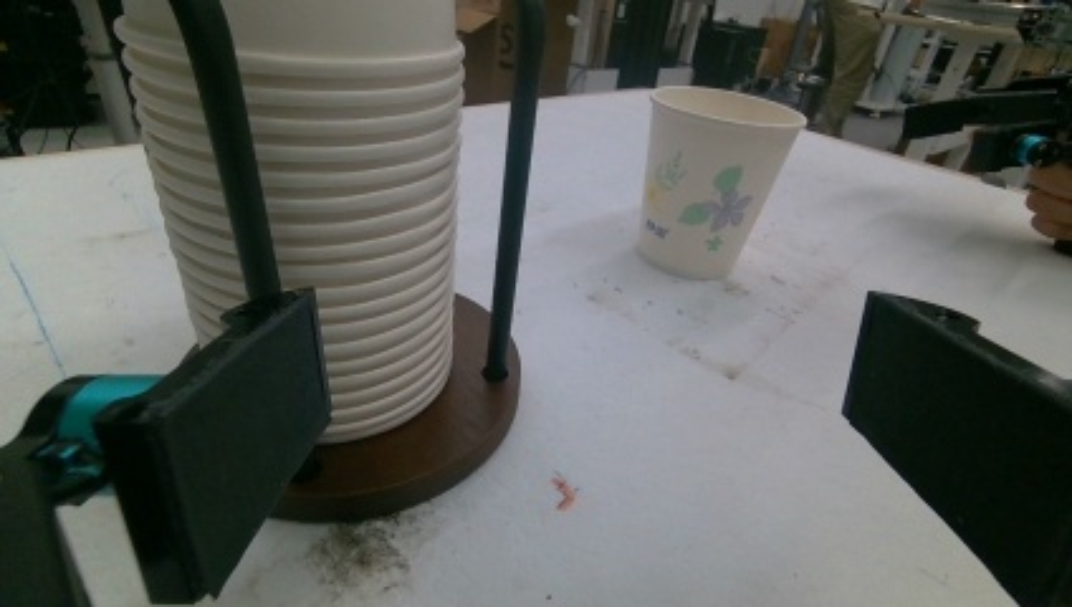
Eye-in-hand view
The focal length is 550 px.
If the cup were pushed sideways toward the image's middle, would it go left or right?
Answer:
left
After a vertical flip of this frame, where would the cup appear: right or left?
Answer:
right
